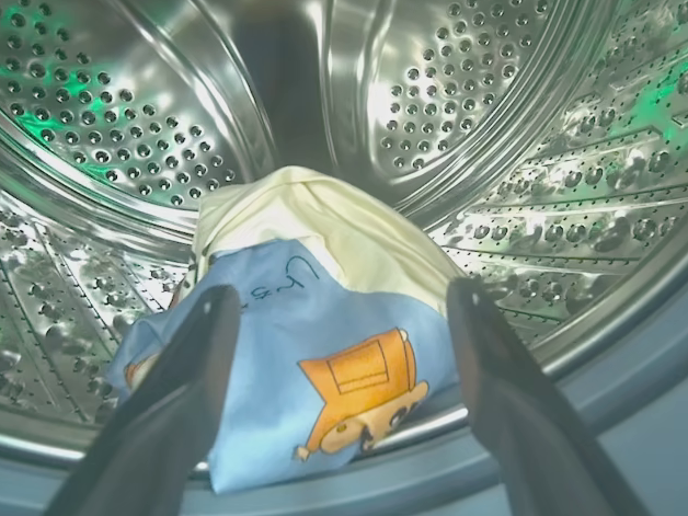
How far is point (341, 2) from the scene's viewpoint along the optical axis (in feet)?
1.18

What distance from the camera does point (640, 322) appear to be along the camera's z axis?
0.17m

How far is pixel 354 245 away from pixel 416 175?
19.0cm

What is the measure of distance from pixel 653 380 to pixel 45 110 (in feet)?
1.34

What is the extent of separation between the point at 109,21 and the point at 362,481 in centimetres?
33.9

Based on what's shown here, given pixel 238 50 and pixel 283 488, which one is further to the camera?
pixel 238 50

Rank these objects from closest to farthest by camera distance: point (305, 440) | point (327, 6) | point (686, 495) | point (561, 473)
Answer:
1. point (561, 473)
2. point (686, 495)
3. point (305, 440)
4. point (327, 6)

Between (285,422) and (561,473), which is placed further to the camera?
(285,422)

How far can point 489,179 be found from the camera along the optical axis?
415mm

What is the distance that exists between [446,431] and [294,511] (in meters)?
0.06

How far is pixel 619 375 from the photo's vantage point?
0.547 feet

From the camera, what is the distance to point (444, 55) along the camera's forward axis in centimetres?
38.5

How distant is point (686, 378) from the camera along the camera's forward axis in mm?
148

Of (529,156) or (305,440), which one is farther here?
(529,156)

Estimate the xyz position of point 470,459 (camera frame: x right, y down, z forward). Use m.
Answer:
(0.043, 0.068, 0.180)

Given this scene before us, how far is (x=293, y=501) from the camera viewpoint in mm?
179

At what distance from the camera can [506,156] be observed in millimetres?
407

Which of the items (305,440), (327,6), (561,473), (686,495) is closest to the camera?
(561,473)

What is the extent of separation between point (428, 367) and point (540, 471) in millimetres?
131

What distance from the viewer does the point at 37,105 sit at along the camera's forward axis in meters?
0.38

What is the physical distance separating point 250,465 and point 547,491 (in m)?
0.13

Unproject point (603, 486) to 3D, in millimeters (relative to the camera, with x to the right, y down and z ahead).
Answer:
(31, 28, 63)

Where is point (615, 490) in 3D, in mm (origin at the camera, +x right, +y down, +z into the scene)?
(33, 28, 63)
